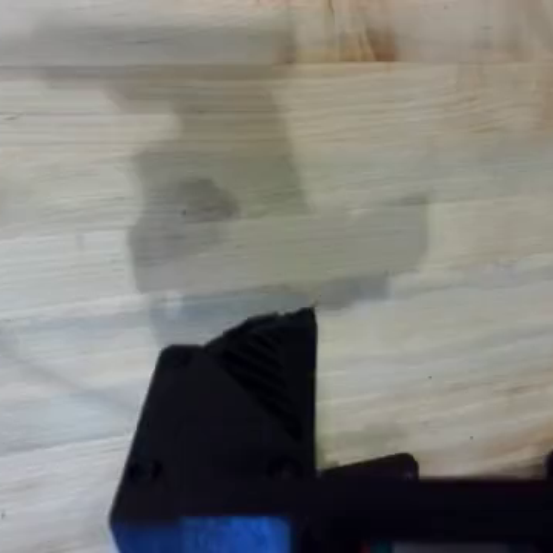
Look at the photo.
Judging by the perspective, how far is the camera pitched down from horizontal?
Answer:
70°
